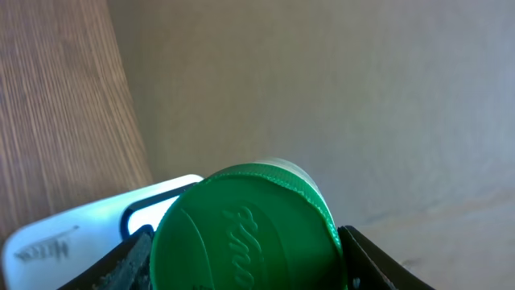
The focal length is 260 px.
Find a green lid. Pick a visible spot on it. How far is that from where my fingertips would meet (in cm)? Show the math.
Where the fingertips would meet: pixel (254, 239), depth ≈ 9.5 cm
Green lid: pixel (247, 234), depth ≈ 7.8 cm
Ahead = object depth - fingertip depth = 7.8 - 9.5 = -1.7 cm
Right of the fingertips ≈ -0.2 cm
Down from the fingertips ≈ -0.8 cm
Straight-line distance = √(ahead² + right² + down²) = √((-1.7)² + (-0.2)² + (-0.8)²) = 1.9 cm
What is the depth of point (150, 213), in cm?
17.0
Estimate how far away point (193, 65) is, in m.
0.326
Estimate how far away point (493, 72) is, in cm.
22.7
